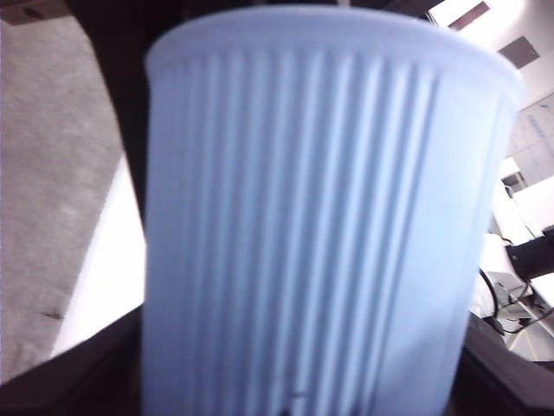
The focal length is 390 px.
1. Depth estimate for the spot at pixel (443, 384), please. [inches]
3.1in
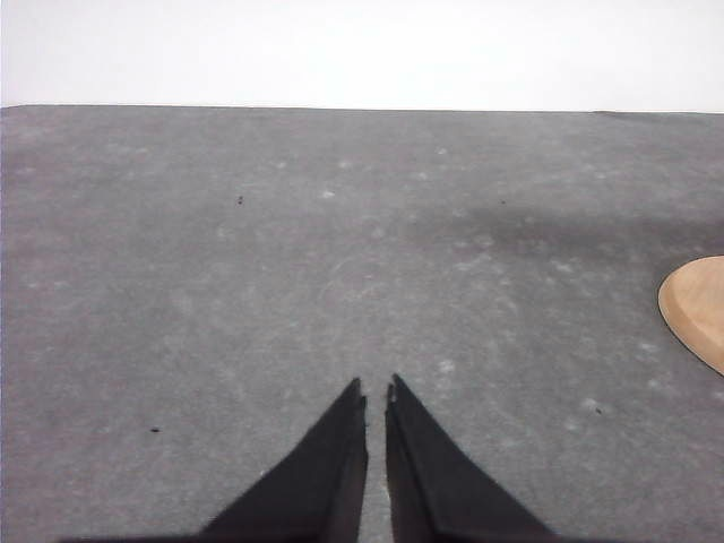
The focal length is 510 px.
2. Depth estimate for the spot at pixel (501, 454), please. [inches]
9.6in
